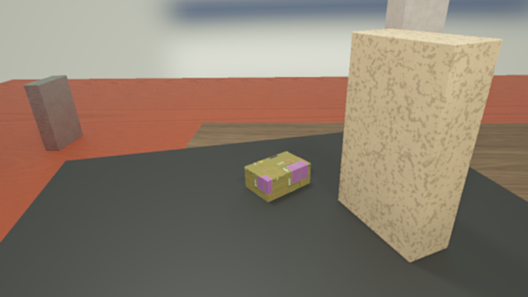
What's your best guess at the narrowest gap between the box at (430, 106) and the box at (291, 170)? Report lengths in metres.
0.055
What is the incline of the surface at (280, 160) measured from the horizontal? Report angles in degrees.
0
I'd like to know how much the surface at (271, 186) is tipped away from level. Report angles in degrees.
90
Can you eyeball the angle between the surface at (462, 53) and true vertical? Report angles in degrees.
0
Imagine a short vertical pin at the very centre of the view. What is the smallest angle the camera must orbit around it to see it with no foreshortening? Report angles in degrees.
25
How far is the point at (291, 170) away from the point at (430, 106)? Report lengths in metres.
0.207
